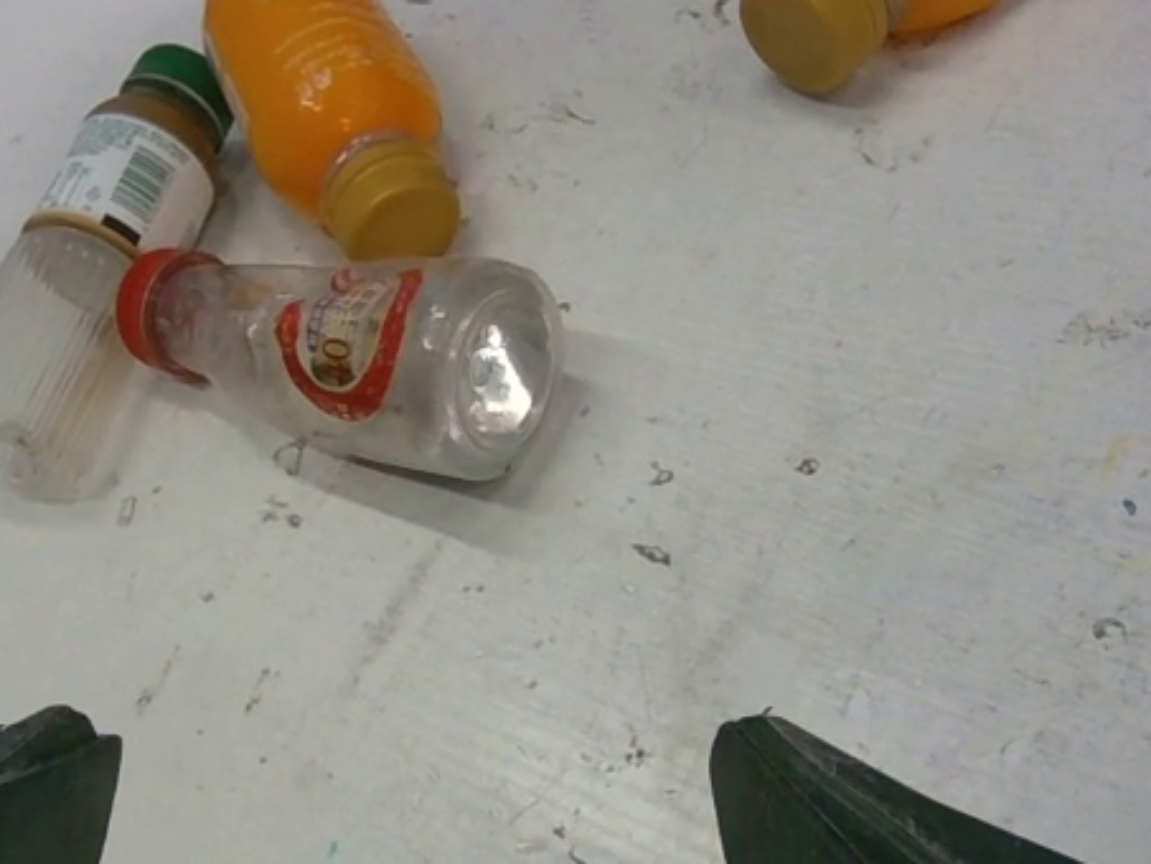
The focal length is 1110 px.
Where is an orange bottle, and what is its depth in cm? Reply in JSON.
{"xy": [316, 64], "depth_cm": 33.9}
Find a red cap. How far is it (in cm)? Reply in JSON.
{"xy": [158, 263], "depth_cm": 34.7}
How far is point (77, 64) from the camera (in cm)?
50.4
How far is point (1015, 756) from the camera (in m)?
0.231
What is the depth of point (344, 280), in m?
0.288
